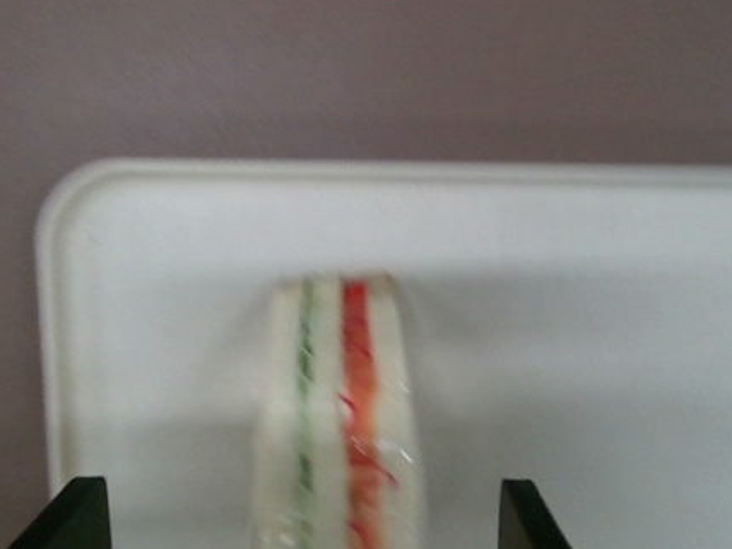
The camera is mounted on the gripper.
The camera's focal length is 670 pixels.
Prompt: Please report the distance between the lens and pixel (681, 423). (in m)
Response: 0.294 metres.

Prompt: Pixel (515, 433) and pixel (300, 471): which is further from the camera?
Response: Pixel (515, 433).

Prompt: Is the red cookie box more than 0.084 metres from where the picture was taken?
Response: I can't tell, because I don't see any red cookie box.

